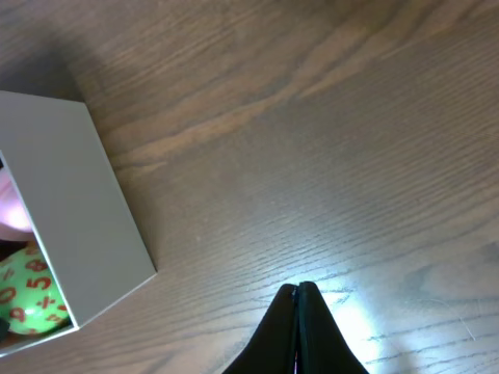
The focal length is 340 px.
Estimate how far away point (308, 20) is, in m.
0.29
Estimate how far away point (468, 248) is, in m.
0.29
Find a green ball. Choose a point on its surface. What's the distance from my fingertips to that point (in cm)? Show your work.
Where the fingertips would meet: at (295, 309), depth ≈ 9.5 cm
Green ball: at (24, 291), depth ≈ 24.4 cm
Ahead = object depth - fingertip depth = 24.4 - 9.5 = 14.9 cm
Right of the fingertips ≈ -19.9 cm
Down from the fingertips ≈ 4.3 cm
Straight-line distance = √(ahead² + right² + down²) = √(14.9² + (-19.9)² + 4.3²) = 25.2 cm
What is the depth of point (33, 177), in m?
0.24
